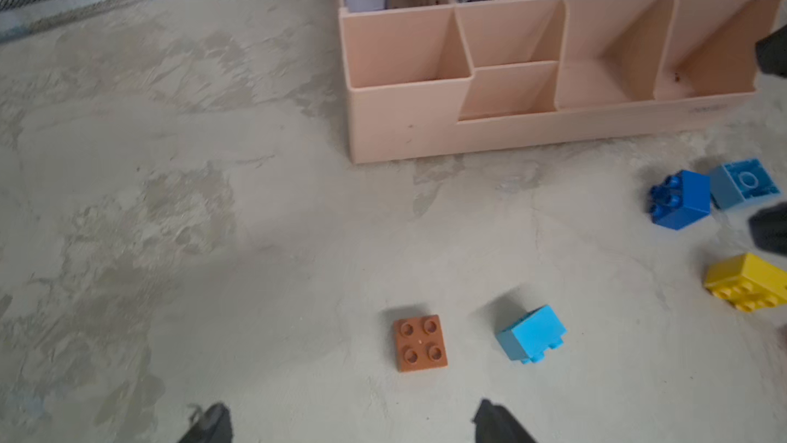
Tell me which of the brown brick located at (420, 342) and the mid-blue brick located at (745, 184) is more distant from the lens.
The mid-blue brick.
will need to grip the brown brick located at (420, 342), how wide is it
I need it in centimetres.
3.2 cm.
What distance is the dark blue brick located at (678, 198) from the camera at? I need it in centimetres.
27.1 cm.
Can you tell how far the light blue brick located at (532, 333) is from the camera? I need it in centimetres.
23.3 cm.
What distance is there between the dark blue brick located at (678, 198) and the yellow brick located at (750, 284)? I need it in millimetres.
66 mm.
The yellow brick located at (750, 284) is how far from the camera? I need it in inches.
9.7 in.
